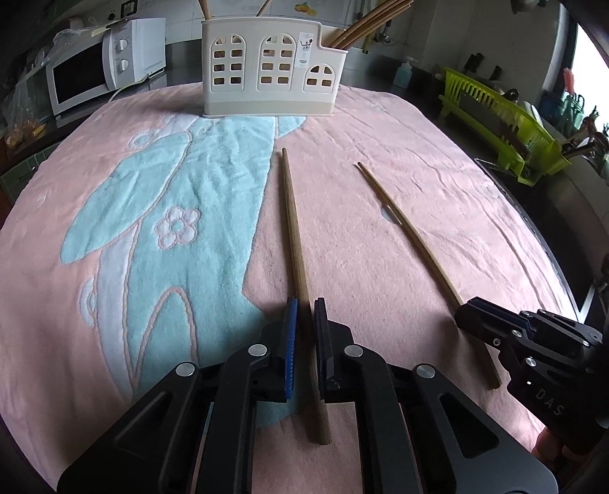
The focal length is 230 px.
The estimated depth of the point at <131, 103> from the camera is 31.5 centimetres.
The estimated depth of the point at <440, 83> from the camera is 68.2 centimetres.
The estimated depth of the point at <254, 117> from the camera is 27.3 centimetres.
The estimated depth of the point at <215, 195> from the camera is 17.3 centimetres.
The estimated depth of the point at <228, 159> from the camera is 20.6 centimetres.
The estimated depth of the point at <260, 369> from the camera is 7.5 centimetres.
